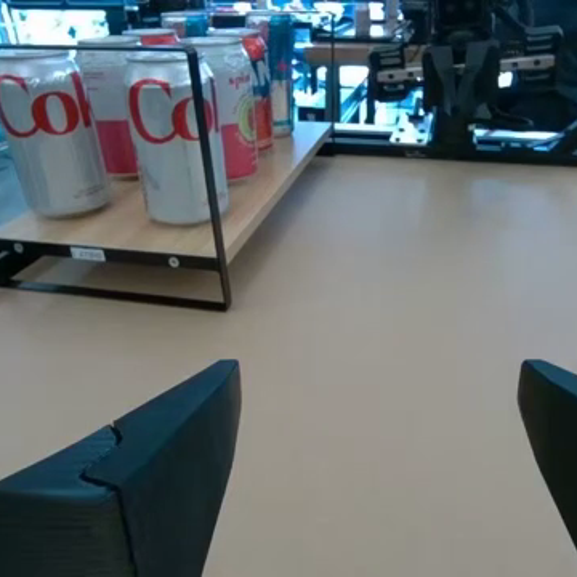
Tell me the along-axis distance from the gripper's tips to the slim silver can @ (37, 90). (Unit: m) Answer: About 0.297 m along the axis.
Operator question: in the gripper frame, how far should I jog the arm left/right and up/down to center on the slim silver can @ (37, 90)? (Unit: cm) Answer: The gripper should go 22.2 cm left and 6.7 cm up.
